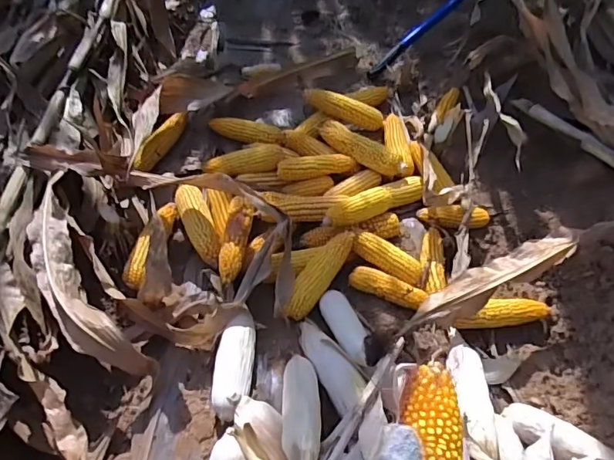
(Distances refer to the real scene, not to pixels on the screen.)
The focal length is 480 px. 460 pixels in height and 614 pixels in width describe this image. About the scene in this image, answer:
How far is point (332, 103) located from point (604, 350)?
729 mm

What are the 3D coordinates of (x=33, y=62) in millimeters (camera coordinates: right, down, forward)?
(-571, -348, 999)

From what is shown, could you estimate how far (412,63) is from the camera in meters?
1.241

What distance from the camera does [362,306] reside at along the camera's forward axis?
33.95 inches

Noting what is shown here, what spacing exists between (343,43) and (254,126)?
455 millimetres

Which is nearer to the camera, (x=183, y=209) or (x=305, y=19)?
(x=183, y=209)

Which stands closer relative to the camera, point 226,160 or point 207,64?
point 226,160

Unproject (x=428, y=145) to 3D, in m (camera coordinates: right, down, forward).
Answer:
(0.268, -0.186, 1.056)

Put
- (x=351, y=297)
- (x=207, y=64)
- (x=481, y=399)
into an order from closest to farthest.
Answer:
(x=481, y=399) → (x=351, y=297) → (x=207, y=64)

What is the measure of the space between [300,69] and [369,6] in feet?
1.370

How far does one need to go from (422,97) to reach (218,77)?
52.7 cm

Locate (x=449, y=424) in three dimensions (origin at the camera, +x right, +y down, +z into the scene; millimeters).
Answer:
(100, 137, 336)

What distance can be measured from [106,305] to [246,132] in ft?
1.549

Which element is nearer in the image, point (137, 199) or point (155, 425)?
point (155, 425)

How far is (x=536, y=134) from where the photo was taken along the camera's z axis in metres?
1.098

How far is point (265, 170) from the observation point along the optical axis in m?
1.008

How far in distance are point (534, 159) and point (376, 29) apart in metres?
0.621

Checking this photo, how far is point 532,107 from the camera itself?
1011mm

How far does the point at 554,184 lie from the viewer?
1002mm

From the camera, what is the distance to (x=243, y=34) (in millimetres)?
1374

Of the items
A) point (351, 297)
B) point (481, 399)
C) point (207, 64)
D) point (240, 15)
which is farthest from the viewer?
point (240, 15)

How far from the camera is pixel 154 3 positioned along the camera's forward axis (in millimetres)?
1252

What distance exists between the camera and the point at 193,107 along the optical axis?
3.681 feet
